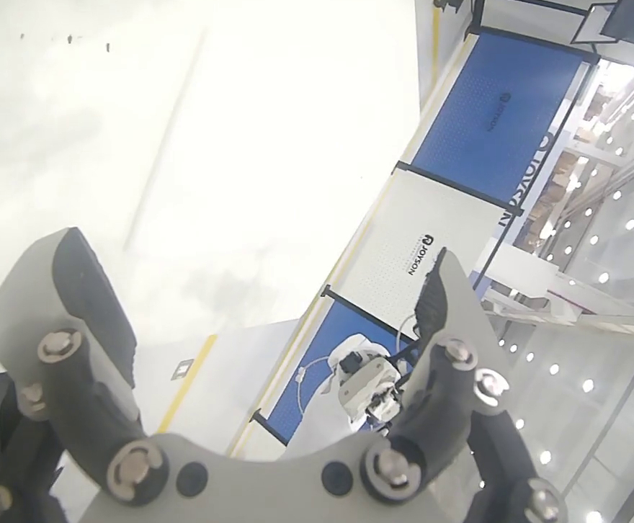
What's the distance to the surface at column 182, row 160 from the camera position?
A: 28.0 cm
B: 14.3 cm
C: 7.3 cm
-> A
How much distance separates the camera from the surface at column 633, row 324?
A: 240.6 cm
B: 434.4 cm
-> B
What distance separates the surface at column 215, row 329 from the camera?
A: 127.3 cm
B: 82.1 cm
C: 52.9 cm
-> C
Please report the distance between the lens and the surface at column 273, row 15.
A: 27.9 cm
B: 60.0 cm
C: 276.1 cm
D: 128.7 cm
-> A
